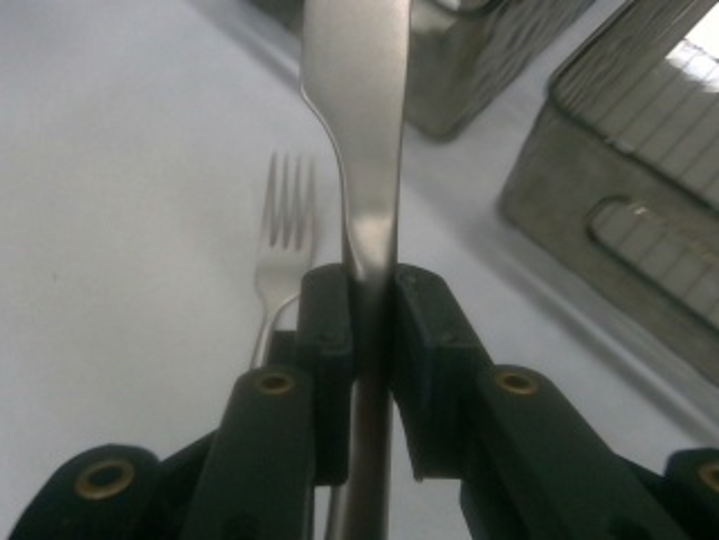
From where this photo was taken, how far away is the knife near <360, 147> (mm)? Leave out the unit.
87
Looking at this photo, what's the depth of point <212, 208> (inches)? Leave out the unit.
8.8
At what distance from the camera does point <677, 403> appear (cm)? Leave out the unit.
19.1
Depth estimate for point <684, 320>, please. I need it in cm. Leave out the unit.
17.5
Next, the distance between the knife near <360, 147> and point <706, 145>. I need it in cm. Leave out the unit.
20.5
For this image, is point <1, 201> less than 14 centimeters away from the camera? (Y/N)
N
